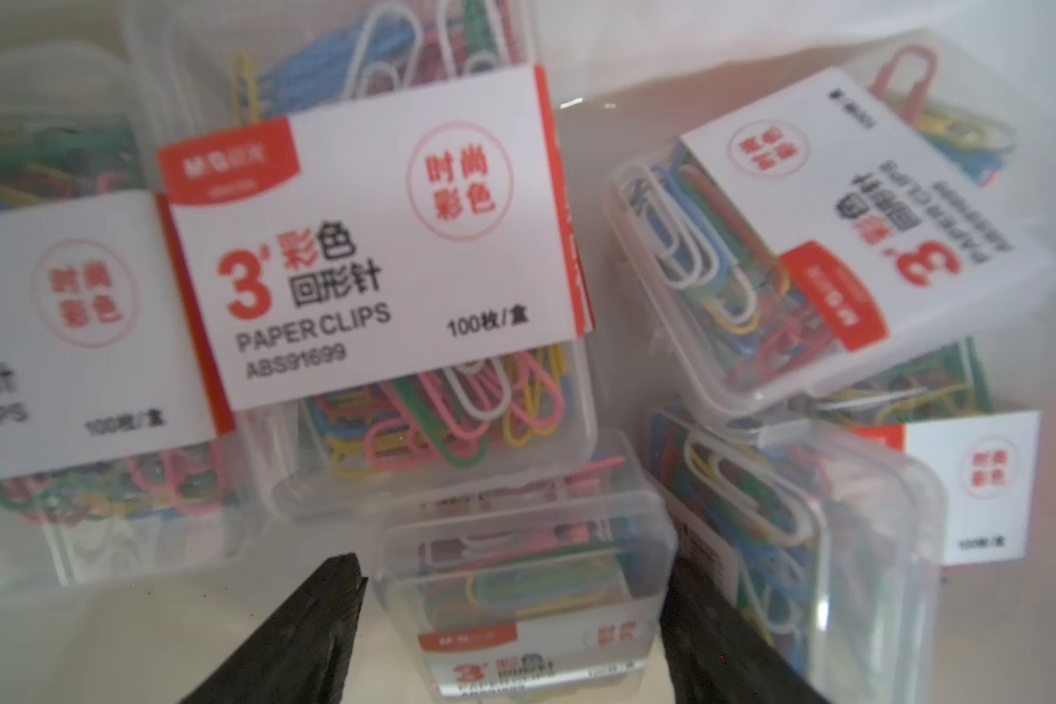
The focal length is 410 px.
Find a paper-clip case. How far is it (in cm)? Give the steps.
Location: (521, 577)
Edge pixels: (405, 640), (675, 540)
Size in pixels = sqrt((675 - 405)^2 + (640 - 540)^2) = 288 px
Physical size: about 5.0 cm
Distance from the camera = focal length * physical size / size in pixels = 410 * 5.0 / 288 = 7.1 cm
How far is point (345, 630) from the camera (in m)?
0.092
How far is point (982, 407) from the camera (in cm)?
8.7
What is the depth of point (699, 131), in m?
0.076
